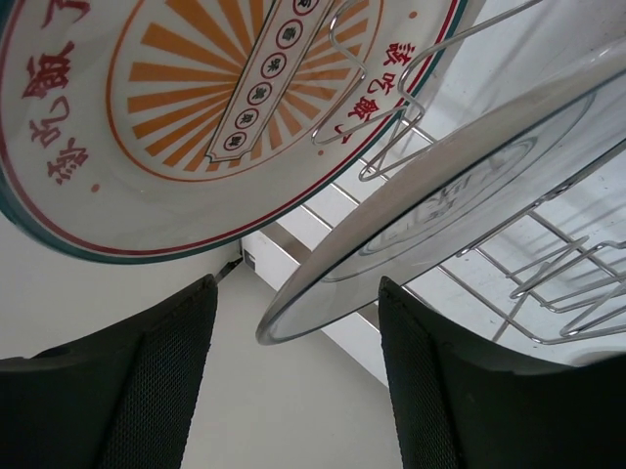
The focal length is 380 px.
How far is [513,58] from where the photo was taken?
0.188 m

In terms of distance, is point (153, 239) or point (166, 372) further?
point (153, 239)

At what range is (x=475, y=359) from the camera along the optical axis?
7.1 cm

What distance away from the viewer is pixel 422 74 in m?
0.205

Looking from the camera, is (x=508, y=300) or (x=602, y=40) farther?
(x=508, y=300)

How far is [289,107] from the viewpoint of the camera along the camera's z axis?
187 mm

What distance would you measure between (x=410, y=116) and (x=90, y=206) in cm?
19.9

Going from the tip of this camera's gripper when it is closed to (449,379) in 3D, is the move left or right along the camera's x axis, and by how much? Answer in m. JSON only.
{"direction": "right", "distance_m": 0.031}

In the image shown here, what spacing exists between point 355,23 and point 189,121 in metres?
0.082

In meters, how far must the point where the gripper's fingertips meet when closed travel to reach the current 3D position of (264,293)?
0.876

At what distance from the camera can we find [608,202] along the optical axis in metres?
0.208

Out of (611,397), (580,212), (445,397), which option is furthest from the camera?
(580,212)

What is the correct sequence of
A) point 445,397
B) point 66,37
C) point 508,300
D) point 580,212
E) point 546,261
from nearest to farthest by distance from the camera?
point 445,397 < point 66,37 < point 580,212 < point 546,261 < point 508,300

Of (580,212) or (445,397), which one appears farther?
(580,212)

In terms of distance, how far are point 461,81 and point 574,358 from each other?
26.7 centimetres

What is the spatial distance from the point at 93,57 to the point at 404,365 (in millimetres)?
121

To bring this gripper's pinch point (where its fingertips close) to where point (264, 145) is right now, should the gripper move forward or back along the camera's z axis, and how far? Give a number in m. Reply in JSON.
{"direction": "forward", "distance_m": 0.052}

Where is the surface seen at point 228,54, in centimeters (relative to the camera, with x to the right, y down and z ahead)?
(-3.1, -6.8, 13.9)

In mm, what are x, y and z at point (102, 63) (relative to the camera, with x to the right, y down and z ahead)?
(-61, -51, 109)

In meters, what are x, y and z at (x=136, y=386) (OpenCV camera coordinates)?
(-0.038, 0.031, 0.081)

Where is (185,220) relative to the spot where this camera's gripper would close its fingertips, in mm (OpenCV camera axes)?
(-60, -27, 50)

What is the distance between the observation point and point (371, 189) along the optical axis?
349mm

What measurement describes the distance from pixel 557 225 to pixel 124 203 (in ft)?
0.817

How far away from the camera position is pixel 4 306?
0.394 meters

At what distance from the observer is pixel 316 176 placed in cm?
24.2

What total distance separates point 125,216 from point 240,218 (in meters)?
0.072

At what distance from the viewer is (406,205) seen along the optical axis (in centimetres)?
8.2
